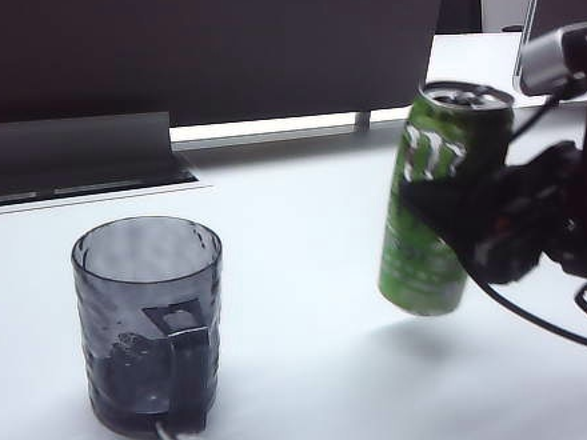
The point at (451, 320) is at a depth of 44.1 cm.
The distance from the camera to the point at (52, 68) is 64.7 cm.
The Euclidean distance from the point at (451, 320) to the point at (586, 228) measures 15.4 cm.
In this image, the depth of the point at (556, 378) is roughly 38.9 cm.
From the point at (52, 68) to the point at (556, 378) it is 56.2 cm.
Relative to the camera, the point at (330, 219) is deeper than the point at (586, 228) by 28.5 cm.
In camera coordinates, the point at (124, 172) has a depth of 66.7 cm.
